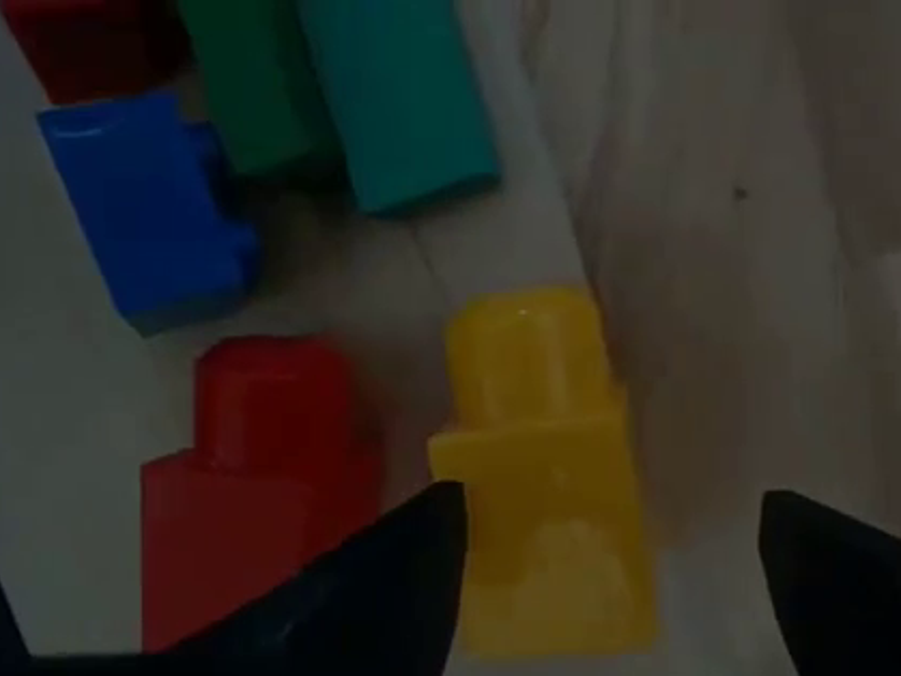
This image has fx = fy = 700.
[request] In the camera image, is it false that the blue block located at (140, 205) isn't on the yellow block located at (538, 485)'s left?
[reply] yes
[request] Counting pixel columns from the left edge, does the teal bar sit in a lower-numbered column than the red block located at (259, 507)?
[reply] no
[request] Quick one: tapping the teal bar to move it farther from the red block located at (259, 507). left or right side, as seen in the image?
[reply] left
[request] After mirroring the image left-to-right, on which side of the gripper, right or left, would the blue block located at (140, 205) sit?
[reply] right
